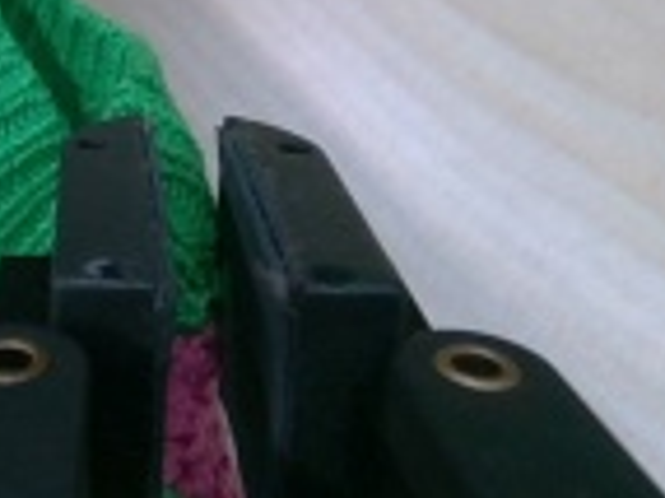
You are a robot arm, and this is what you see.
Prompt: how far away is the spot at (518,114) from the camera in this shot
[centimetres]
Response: Roughly 21.1 centimetres.

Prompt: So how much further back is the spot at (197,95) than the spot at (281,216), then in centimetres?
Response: Roughly 13.3 centimetres.

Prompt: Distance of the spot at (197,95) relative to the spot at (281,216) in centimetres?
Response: Roughly 13.9 centimetres.

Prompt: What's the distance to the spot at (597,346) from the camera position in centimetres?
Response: Roughly 19.3 centimetres.

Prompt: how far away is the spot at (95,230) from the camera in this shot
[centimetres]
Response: Roughly 7.8 centimetres.

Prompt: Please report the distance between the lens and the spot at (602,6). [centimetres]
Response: Roughly 21.9 centimetres.

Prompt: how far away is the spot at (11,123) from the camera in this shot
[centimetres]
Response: Roughly 11.1 centimetres.

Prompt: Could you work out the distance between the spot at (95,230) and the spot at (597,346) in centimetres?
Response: Roughly 13.1 centimetres.

